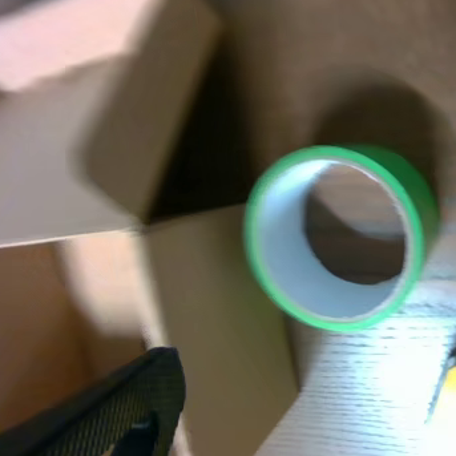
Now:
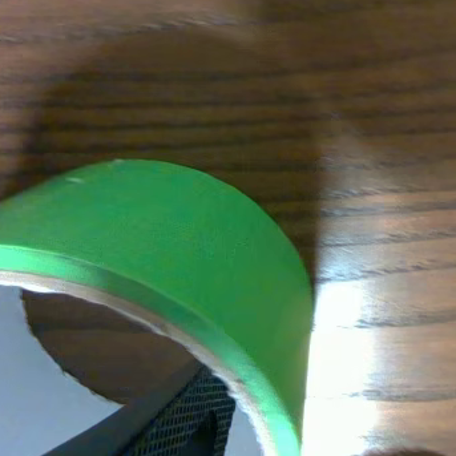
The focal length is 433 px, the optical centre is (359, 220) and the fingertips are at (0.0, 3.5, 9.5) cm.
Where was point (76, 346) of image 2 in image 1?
[322, 242]
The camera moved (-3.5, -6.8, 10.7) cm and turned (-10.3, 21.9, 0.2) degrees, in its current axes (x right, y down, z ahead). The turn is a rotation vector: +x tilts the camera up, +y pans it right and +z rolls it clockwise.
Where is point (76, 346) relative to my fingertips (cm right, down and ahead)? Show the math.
In image 1: (322, 242)
Lens distortion: small
Corrected for the turn = (322, 242) rotated by (10.3, -21.9, -0.2) degrees = (139, 161)
Disparity in y = 161 - 346 = -185 px
Pixels from centre = 161 - 220 = -59 px
Depth = (focal length * move down - pixels from centre * move ahead) / disparity = (433 * (-6.8) - (-59) * 10.7) / (-185) = (-2944.4 - (-631.3)) / (-185) = -2313.1 / (-185) = 12.5 cm
Right of the camera = (x - centre x) * depth / focal length = (76 - 359) * 12.5 / 433 = -8.2 cm
Down from the camera = (y - centre y) * depth / focal length = (346 - 220) * 12.5 / 433 = 3.6 cm
From the fingertips = (right, down, depth) - fingertips = (-8.2, 3.6, 12.5) - (0.0, 3.5, 9.5) = (-8.2, 0.1, 3.0) cm
Would the fingertips close on that exact spot? no
